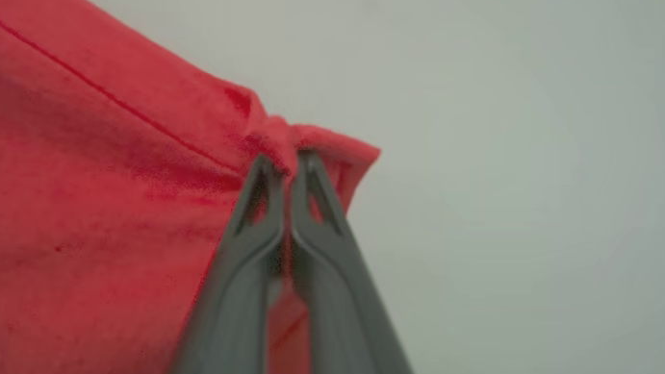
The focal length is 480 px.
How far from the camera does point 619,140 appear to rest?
357 mm

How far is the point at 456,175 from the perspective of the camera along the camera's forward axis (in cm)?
37.4

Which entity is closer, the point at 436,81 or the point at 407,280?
the point at 436,81

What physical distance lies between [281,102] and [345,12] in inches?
3.00

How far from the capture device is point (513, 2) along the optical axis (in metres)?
0.306

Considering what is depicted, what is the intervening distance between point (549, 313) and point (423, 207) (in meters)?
0.155

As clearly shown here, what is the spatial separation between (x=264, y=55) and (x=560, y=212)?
0.261m

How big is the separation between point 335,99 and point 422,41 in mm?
70

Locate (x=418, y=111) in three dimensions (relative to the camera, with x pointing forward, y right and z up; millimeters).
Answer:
(345, 61, 55)

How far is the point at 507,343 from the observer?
0.452 m

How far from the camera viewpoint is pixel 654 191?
0.380 m

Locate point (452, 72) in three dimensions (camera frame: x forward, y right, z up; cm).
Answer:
(32.5, 8.2, 7.8)

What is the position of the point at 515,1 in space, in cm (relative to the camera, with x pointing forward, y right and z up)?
(30.6, 11.8, 12.0)

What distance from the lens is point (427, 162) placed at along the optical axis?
0.368 metres

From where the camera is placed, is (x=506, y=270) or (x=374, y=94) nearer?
(x=374, y=94)

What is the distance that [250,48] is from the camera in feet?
1.045

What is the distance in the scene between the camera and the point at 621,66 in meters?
0.323

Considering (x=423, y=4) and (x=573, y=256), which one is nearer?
(x=423, y=4)

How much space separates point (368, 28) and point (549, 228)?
220 millimetres

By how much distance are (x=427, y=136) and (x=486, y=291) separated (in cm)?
15.7

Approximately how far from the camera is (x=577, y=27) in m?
0.313
